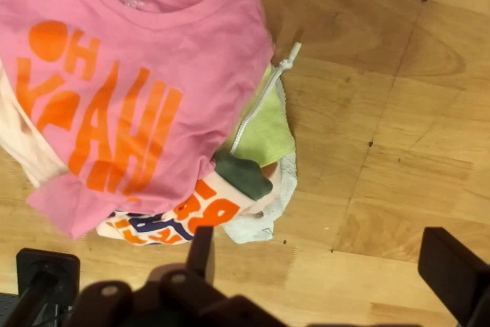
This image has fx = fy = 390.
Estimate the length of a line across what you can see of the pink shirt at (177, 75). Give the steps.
Real size ≈ 23.4 cm
Edges: (27, 115), (272, 50)
Apparent size = √((272 - 27)² + (115 - 50)²) = 253 px
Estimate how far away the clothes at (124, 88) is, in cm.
35.9
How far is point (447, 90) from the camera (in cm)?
42.2
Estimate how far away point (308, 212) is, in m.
0.49
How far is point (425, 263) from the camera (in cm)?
15.5
